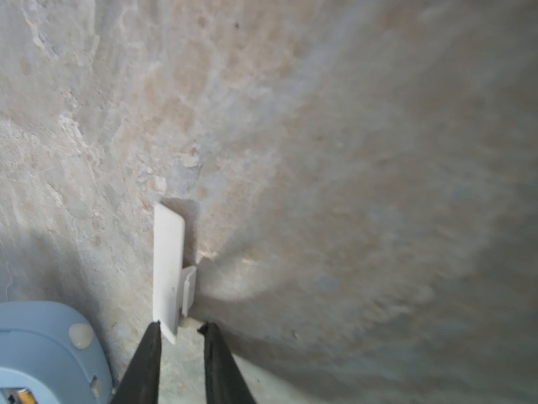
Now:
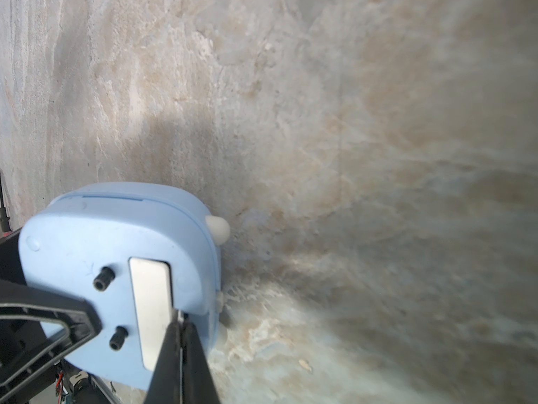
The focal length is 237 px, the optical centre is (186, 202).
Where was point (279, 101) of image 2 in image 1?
[114, 254]
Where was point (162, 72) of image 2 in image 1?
[33, 205]
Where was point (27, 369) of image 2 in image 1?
out of view
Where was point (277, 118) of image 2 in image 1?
[116, 266]
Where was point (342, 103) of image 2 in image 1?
[148, 267]
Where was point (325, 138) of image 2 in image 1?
[145, 287]
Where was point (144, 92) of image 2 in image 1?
[25, 216]
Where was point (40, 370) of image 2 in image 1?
moved
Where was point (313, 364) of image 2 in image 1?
out of view
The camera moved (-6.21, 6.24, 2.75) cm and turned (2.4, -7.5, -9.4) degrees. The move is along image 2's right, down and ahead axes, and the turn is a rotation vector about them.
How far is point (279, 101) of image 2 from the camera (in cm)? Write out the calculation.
Same point in image 1: (114, 254)
Lens distortion: small, but non-square pixels can throw off triangulation
Depth by eye ~ 9.5 cm
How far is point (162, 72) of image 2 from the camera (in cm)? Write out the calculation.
Same point in image 1: (33, 205)
Lens distortion: small, but non-square pixels can throw off triangulation
Depth by eye ~ 13.3 cm
